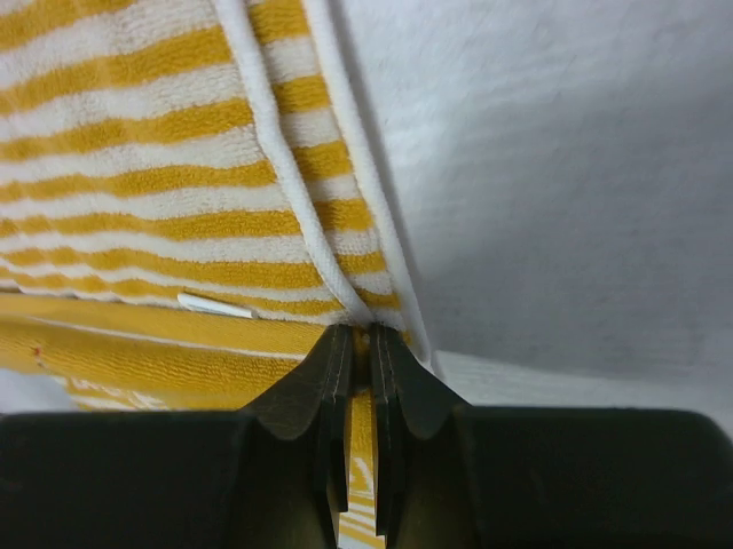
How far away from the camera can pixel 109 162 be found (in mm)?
134

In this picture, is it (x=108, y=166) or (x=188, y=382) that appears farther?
(x=188, y=382)

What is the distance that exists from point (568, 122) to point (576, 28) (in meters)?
0.016

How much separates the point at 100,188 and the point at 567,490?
156 millimetres

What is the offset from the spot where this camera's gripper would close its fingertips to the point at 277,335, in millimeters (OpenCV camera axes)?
(-26, 2, 3)

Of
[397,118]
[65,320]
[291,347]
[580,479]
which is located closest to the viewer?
[580,479]

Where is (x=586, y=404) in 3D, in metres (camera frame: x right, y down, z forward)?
(0.064, 0.038, 0.129)

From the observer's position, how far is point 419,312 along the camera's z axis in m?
0.130

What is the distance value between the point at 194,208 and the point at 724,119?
0.407ft

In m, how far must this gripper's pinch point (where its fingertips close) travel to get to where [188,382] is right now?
0.075

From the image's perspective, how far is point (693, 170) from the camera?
0.270ft

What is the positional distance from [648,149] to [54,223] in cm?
19.0

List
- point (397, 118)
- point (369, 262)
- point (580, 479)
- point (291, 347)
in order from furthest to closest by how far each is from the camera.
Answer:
1. point (291, 347)
2. point (369, 262)
3. point (397, 118)
4. point (580, 479)

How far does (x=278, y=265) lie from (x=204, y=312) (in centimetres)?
4.8

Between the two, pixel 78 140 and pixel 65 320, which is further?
pixel 65 320

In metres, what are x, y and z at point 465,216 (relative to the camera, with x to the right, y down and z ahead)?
(0.024, -0.013, 0.106)

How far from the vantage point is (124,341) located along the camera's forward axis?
19.0cm

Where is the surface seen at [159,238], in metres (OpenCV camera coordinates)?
(-0.067, -0.011, 0.146)

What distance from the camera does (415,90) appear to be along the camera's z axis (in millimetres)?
92

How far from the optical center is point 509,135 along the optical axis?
90mm

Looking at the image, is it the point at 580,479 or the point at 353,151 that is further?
the point at 353,151

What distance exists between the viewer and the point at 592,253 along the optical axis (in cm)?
10.0

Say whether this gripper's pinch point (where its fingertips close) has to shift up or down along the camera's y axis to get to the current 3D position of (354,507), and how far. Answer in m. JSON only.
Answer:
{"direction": "down", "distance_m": 0.080}

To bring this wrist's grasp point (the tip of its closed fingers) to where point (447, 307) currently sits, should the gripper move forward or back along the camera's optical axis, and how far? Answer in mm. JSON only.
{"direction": "back", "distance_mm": 24}

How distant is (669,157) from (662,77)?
15 millimetres

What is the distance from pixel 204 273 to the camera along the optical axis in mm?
149

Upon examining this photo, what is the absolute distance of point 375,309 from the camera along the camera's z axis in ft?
0.432
